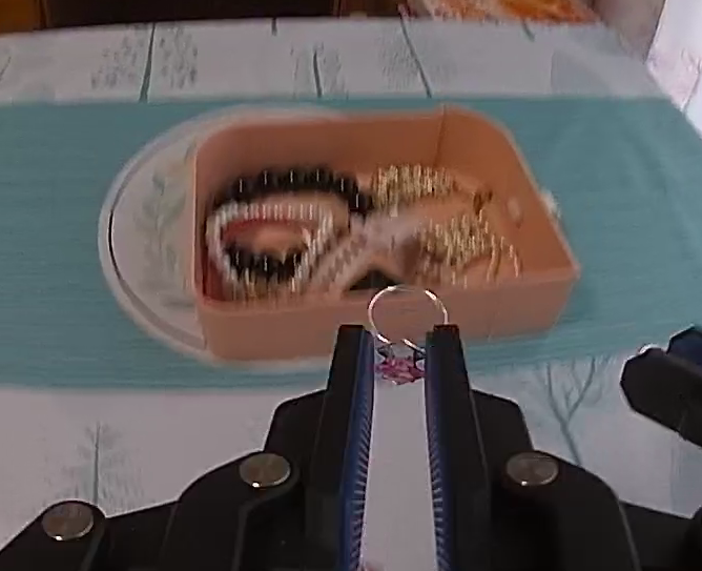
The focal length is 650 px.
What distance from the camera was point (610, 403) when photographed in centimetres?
29.3

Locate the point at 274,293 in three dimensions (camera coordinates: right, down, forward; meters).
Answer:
(-0.036, 0.004, 0.308)

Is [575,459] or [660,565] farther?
[575,459]

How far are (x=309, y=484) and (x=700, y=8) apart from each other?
0.799m

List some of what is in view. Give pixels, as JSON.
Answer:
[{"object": "thin silver ring", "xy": [408, 313]}]

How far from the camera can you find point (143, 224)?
346 mm

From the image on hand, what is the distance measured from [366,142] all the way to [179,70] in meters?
0.168

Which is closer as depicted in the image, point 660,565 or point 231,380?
point 660,565

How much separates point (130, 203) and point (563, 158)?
0.286 meters

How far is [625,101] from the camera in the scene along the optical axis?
0.474 meters

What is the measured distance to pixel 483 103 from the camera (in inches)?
18.33

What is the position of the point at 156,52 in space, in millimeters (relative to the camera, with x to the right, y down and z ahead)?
(-153, -173, 458)

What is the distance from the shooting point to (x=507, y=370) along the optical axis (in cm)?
30.3

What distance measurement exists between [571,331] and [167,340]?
200mm

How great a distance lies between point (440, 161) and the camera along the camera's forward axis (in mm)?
398

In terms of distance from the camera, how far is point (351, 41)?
1.653 feet

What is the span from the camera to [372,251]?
293 mm
